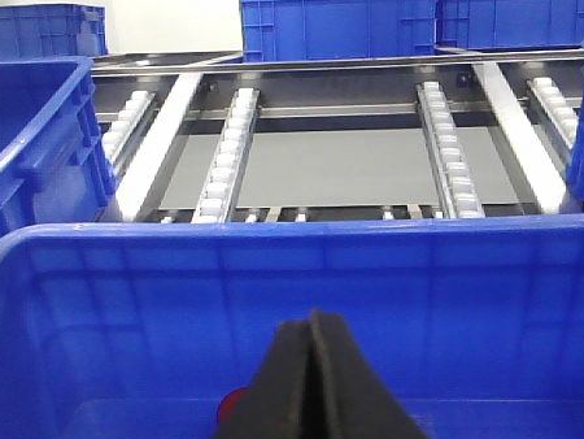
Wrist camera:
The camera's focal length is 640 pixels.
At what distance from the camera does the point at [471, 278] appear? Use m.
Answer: Around 0.423 metres.
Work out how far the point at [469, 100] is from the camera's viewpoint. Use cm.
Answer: Around 104.9 centimetres.
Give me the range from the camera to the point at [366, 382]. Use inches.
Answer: Around 3.5 inches.
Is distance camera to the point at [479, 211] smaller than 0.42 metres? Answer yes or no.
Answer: No.
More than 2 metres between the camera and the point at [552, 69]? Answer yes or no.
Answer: No.
